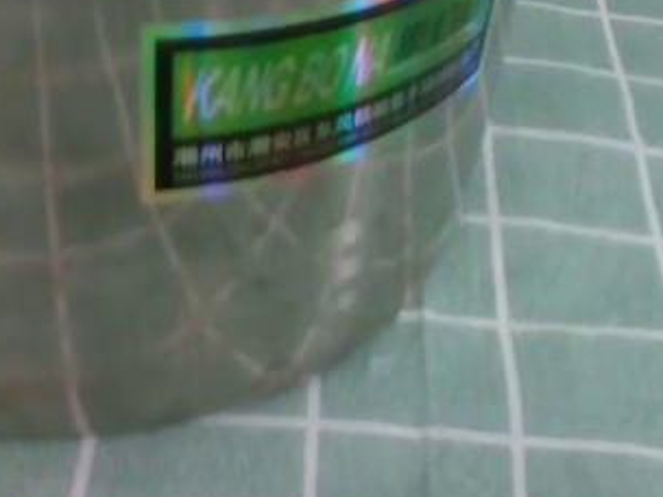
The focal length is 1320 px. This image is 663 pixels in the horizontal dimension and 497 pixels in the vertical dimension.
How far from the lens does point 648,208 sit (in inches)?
14.77

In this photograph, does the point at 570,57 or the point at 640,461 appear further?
the point at 570,57

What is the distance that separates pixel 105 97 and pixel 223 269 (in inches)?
2.02

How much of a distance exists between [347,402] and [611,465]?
0.207 feet

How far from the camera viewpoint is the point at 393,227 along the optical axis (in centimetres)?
29.2

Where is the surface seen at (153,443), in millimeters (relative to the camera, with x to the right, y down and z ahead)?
(-39, 43, 293)

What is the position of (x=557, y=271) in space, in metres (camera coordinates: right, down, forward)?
(0.060, 0.006, 0.351)

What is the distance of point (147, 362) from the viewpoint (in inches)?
10.94

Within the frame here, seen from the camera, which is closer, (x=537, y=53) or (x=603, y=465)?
(x=603, y=465)

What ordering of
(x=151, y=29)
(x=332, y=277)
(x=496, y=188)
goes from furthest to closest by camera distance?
(x=496, y=188), (x=332, y=277), (x=151, y=29)

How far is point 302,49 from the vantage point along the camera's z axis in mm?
235

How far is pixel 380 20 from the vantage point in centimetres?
24.1

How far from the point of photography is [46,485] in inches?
11.14

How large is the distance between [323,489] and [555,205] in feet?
0.40

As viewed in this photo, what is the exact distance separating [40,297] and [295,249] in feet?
0.17

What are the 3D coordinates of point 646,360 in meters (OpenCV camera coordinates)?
(0.080, 0.029, 0.329)

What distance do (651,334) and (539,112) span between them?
95 millimetres

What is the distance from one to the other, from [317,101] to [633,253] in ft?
0.48

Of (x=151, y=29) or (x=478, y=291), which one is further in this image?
(x=478, y=291)

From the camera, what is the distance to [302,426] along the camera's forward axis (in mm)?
301

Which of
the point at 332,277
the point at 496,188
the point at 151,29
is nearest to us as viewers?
the point at 151,29

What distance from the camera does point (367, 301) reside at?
11.92 inches

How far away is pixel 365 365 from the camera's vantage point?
1.039ft
